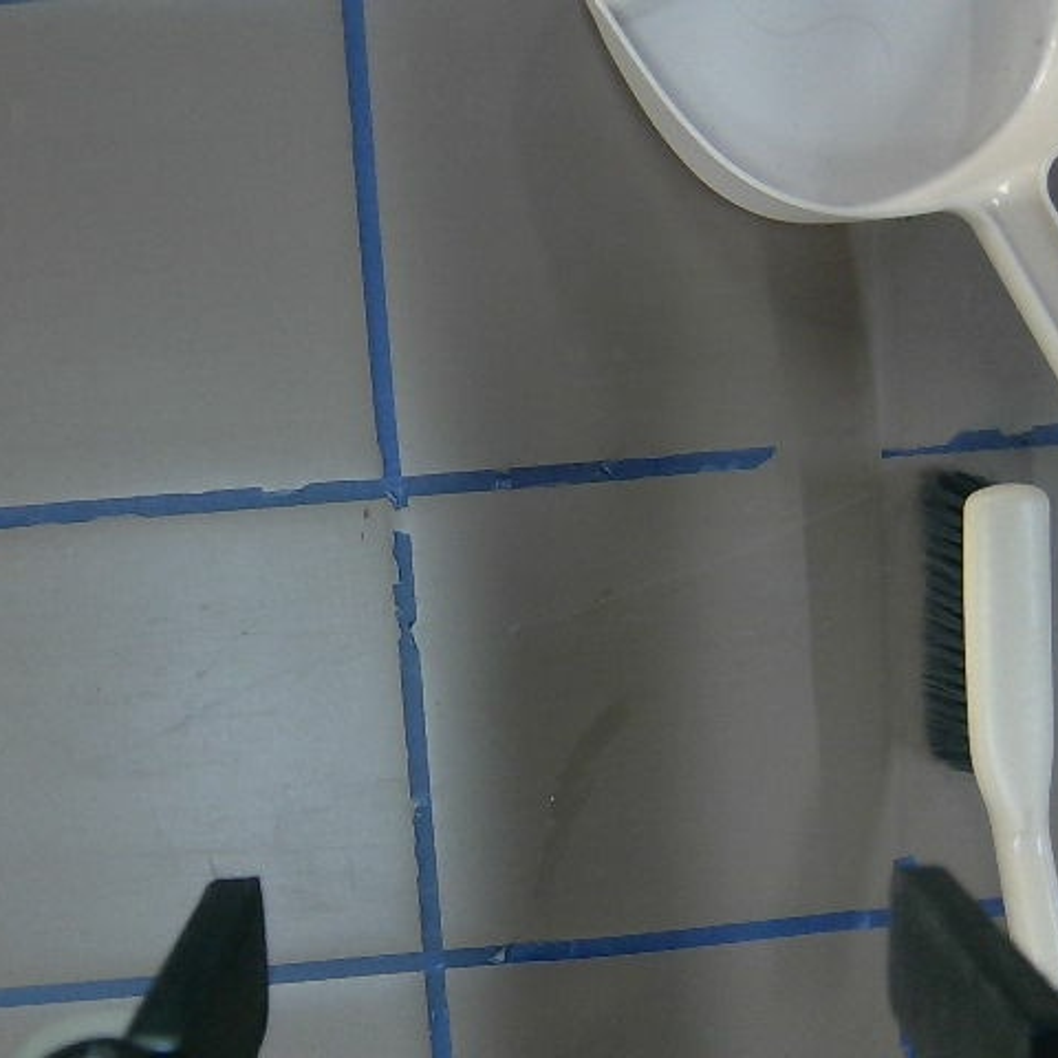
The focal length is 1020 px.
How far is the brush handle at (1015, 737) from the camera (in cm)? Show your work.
Real size ≈ 4.0 cm
Edges: (969, 740), (1053, 735)
Size in pixels = √((1053 − 969)² + (740 − 735)²) = 84 px
Depth = focal length × real size ÷ size in pixels = 1020 × 4.0 ÷ 84 = 48.6 cm
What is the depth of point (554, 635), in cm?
50.1
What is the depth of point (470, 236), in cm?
48.1
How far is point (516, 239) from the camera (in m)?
0.482
